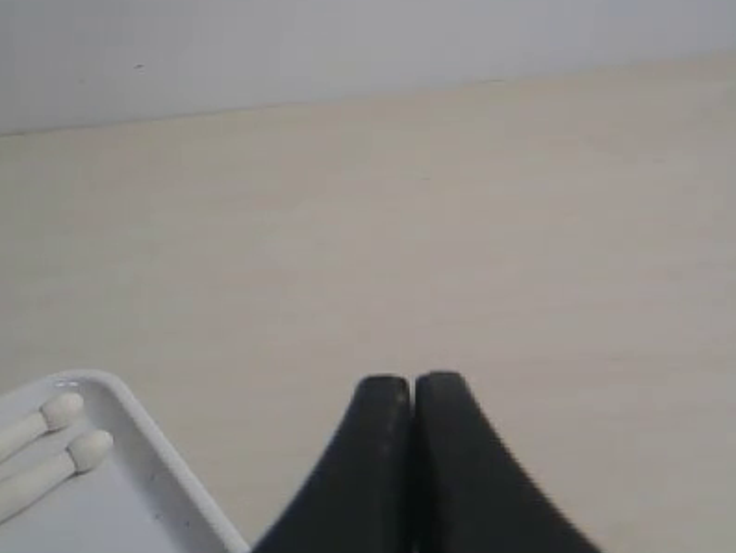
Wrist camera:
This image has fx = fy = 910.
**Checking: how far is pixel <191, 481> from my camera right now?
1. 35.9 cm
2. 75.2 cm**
1

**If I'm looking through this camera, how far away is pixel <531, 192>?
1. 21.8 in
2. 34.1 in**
1

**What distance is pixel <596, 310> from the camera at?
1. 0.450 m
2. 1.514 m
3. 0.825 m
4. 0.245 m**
1

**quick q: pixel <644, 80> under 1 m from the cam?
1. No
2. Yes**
2

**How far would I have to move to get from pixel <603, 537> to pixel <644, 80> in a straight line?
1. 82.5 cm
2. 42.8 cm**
2

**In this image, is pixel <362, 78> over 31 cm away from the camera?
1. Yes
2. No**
1

